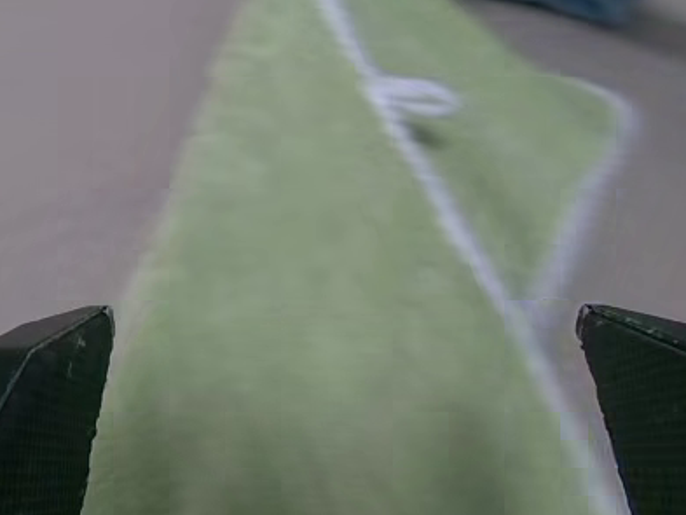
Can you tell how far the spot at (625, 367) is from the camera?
3.7 inches
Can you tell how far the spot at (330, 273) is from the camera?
9.0 inches
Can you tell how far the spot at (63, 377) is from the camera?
3.1 inches
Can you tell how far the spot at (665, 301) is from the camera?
10.0 inches
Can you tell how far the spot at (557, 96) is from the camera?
14.1 inches
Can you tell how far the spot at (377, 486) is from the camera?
6.6 inches
